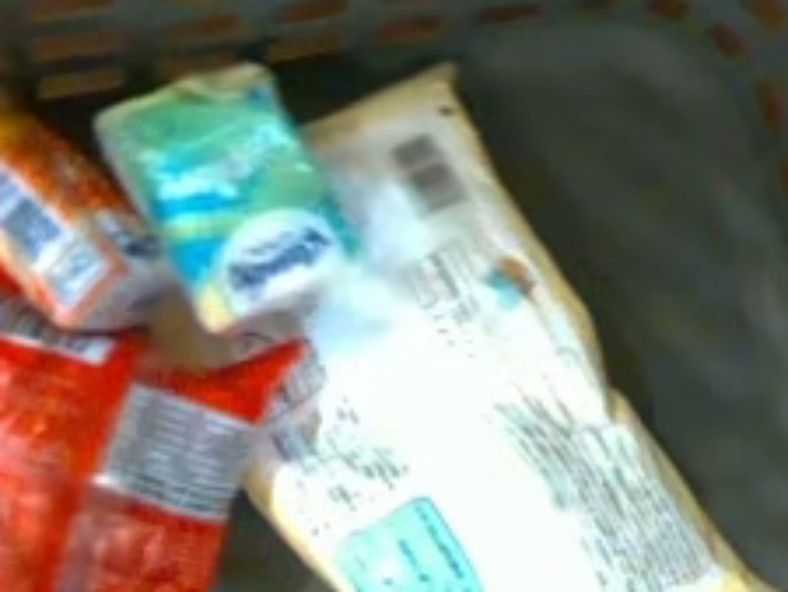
Horizontally in the photo, is the path from the white bag at (506, 460) to the small orange pack at (29, 208) to the right or to the left?
left
To bring the white bag at (506, 460) to the teal pack at (222, 197), is the motion to the right or to the left in the image?
left
Keeping the red packet where it is, which way must the white bag at (506, 460) be moved to reach it, right or left?
left
Would the teal pack at (222, 197) turn out too wide for fingers spreading to 1 inch?
yes
The white bag at (506, 460) doesn't move. Which direction in the frame, up or down, does the small orange pack at (29, 208) have to travel to reach it?
down
To place the small orange pack at (29, 208) at the red packet, would a person move it down or up in the picture?
down
